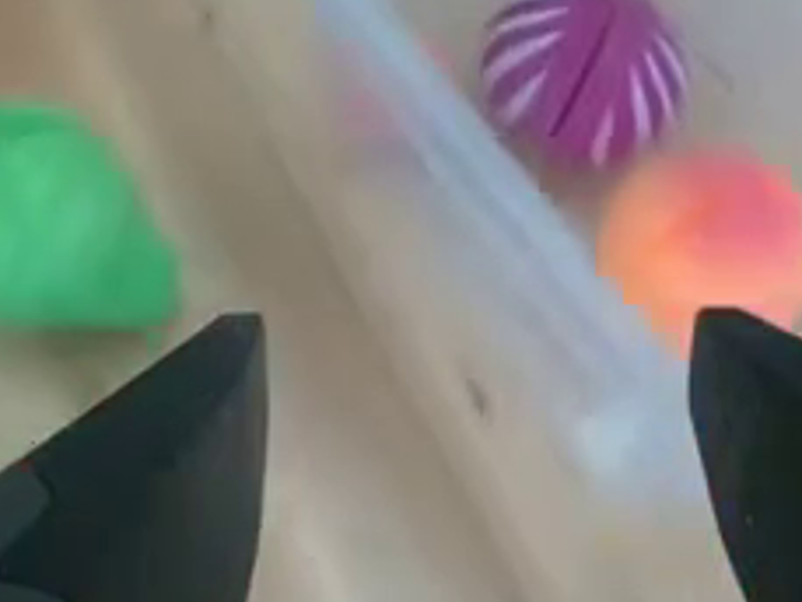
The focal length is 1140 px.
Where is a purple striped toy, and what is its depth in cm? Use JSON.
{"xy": [586, 82], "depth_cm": 29.4}
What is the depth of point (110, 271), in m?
0.26
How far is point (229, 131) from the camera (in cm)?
31.3
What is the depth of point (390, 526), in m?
0.26
